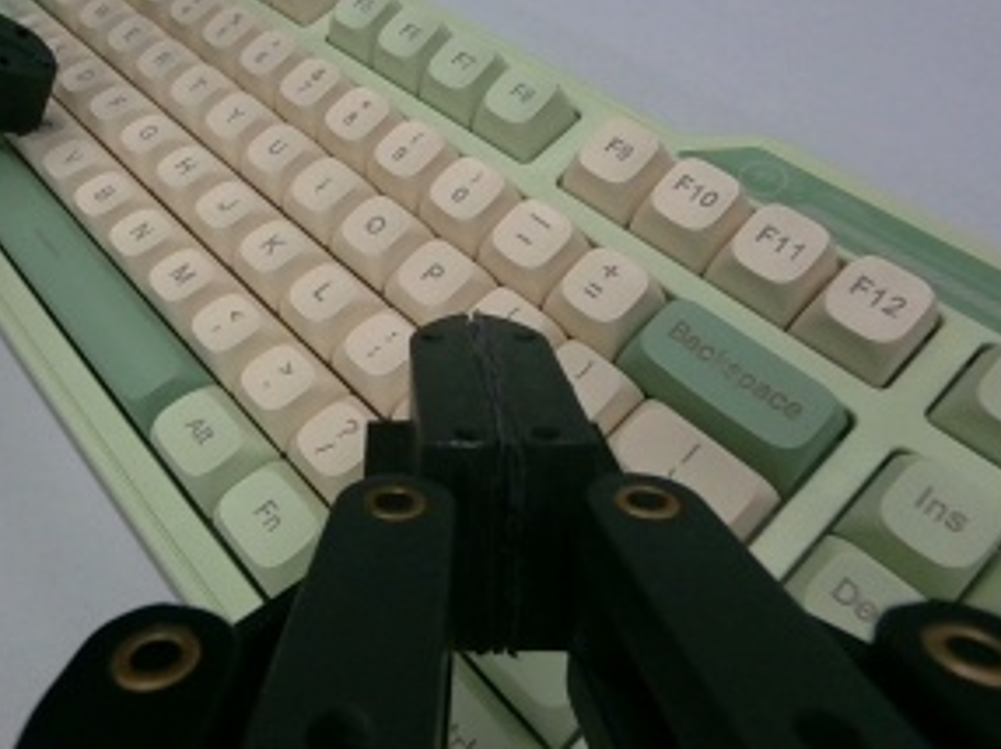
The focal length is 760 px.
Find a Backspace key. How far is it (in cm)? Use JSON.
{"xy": [733, 383], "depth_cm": 12.9}
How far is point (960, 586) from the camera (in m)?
0.11
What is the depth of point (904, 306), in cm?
12.9
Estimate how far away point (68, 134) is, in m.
0.20
